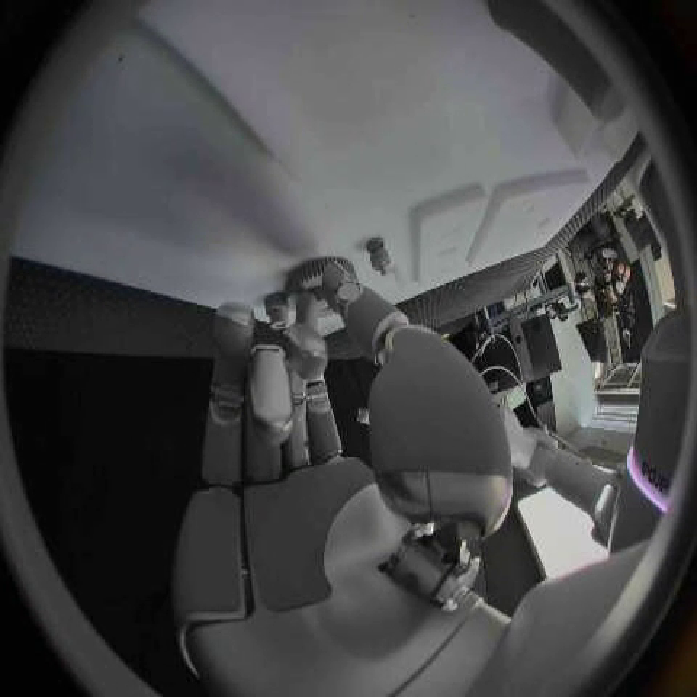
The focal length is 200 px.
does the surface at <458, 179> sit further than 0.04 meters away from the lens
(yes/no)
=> yes
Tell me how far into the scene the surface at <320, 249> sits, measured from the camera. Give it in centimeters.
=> roughly 12.2 centimeters
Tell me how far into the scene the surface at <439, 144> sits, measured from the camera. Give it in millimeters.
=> roughly 65 millimeters
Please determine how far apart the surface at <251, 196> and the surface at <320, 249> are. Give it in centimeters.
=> roughly 5.6 centimeters
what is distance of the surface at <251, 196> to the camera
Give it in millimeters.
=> roughly 71 millimeters
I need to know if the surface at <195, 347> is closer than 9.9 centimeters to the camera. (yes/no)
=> no
